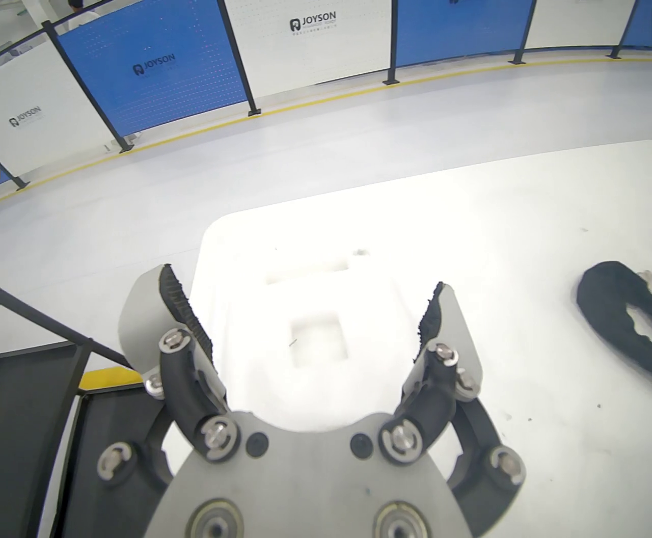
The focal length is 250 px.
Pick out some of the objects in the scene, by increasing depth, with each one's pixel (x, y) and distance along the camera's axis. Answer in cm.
blue partition panel: [146, 63], 195.1 cm
white partition panel: [283, 45], 203.9 cm
blue partition panel: [428, 30], 209.1 cm

